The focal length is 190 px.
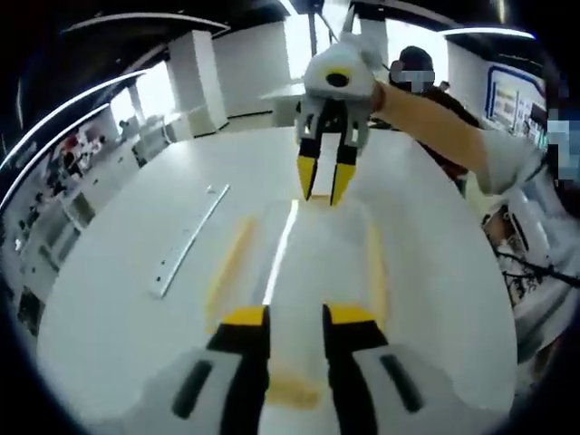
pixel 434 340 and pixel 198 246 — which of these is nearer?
pixel 434 340

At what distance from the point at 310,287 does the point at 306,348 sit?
79mm

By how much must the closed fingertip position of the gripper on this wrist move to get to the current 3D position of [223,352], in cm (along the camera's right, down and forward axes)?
(-2.8, 0.9, -6.1)

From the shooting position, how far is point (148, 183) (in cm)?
53.6

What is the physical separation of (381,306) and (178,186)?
55.5cm

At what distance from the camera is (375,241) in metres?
0.274

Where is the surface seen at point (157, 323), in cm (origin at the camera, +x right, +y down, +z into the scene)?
(-19.6, 15.3, 18.9)

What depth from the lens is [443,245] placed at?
0.805ft

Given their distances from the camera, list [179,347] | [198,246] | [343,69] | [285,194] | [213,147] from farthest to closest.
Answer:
[213,147]
[285,194]
[198,246]
[179,347]
[343,69]

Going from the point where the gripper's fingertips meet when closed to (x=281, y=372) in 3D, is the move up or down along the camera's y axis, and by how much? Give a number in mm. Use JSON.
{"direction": "down", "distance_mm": 113}

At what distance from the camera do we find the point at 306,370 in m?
0.153

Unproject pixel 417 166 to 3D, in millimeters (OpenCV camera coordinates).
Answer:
(340, -140, 434)

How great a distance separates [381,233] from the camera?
0.283 meters

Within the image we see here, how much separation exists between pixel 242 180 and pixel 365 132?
1.060ft

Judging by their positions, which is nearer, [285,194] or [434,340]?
[434,340]

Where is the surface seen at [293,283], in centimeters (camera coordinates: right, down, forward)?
(-0.1, 8.5, 23.8)

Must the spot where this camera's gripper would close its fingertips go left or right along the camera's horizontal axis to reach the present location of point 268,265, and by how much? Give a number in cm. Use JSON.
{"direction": "left", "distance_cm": 3.3}

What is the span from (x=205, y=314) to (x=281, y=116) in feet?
7.937

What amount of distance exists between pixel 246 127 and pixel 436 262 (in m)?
4.066

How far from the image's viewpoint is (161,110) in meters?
3.418

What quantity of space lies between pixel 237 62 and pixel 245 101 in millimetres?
1124

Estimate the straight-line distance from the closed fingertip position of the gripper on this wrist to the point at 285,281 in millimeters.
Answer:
122

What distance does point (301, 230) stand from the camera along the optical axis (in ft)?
1.005

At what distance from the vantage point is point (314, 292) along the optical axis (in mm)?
225

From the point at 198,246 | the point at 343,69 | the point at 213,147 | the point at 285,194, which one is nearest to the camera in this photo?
the point at 343,69

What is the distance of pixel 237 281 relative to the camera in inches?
9.66

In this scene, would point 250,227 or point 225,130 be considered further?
point 225,130
